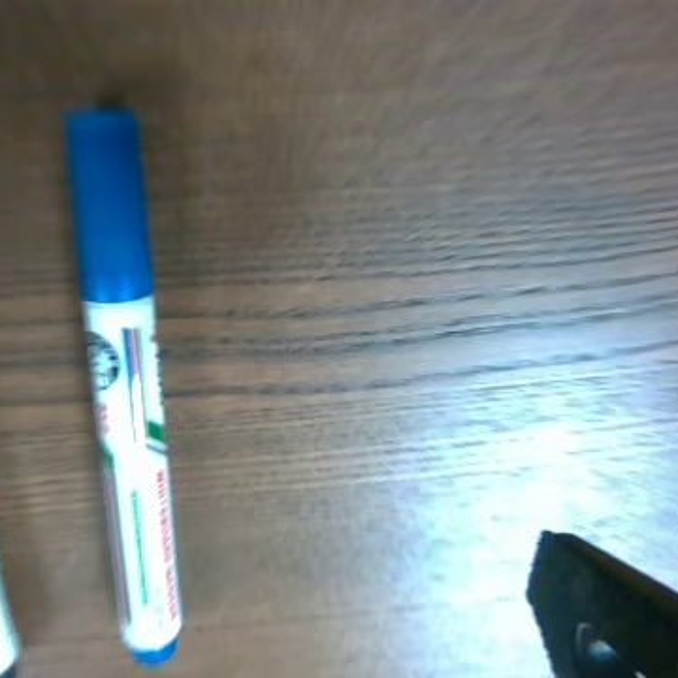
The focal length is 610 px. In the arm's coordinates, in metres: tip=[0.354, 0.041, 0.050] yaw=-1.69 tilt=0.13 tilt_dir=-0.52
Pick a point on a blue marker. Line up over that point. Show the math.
Blue marker: pixel (100, 129)
Going straight down, the gripper lands at: (237, 398)
Error right in the picture ≈ -0.028 m
Error up in the picture ≈ 0.064 m
Picture right, in the arm's axes = (cos(yaw), sin(yaw)) = (cos(-1.69), sin(-1.69)) = (-0.119, -0.993)
Picture up, in the arm's axes = (-sin(yaw), cos(yaw)) = (0.993, -0.119)
Move = error right × picture right + error up × picture up = -0.028 × (-0.119, -0.993) + 0.064 × (0.993, -0.119) = (0.067, 0.020) m
Goal = tip + move = (0.354, 0.041) + (0.067, 0.020) = (0.421, 0.061) m
Length of the move = √(0.067² + 0.020²) = 0.070 m
Lined up before moving (within 0.02 m)? 0.070 ≥ 0.02, so no
